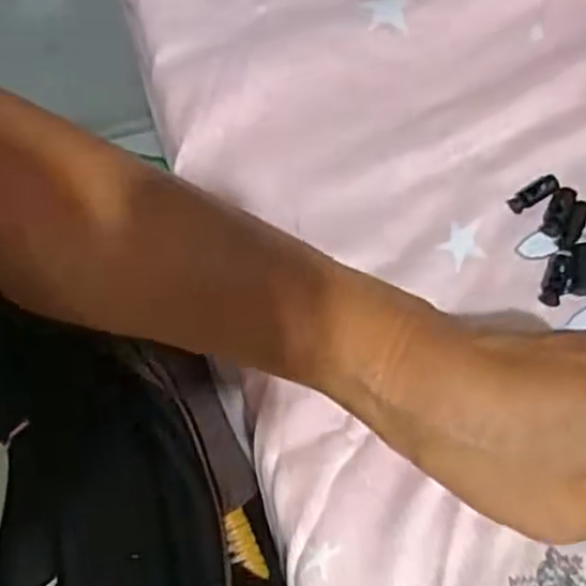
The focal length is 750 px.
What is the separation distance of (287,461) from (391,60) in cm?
21.3

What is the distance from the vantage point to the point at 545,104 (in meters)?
0.38

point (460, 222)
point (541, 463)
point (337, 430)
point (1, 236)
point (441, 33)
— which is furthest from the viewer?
point (441, 33)

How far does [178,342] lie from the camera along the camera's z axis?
301mm

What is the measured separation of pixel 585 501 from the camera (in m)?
0.23

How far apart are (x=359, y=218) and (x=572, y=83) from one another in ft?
0.43

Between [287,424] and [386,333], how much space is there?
0.323ft

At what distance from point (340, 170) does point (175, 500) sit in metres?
0.19

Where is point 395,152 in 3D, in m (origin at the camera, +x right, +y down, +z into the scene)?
(0.052, -0.070, 0.376)

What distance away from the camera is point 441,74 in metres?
0.39

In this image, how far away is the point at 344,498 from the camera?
31.4 cm

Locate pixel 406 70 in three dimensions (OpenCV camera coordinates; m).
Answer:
(0.059, -0.115, 0.393)

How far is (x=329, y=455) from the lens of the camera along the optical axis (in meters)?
0.32

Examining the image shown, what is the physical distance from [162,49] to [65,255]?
0.17 m

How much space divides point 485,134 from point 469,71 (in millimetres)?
40

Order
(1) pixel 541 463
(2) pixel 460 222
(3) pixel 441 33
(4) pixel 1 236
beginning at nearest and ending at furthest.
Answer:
(1) pixel 541 463, (4) pixel 1 236, (2) pixel 460 222, (3) pixel 441 33

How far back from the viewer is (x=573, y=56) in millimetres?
385

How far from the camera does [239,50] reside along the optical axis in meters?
0.41

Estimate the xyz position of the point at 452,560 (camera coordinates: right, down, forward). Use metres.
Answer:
(0.065, 0.110, 0.297)

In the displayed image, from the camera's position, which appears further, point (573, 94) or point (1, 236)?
point (573, 94)

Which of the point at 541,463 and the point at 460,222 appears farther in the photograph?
the point at 460,222

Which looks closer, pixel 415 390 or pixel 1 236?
pixel 415 390

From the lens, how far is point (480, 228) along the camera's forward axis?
0.36 m
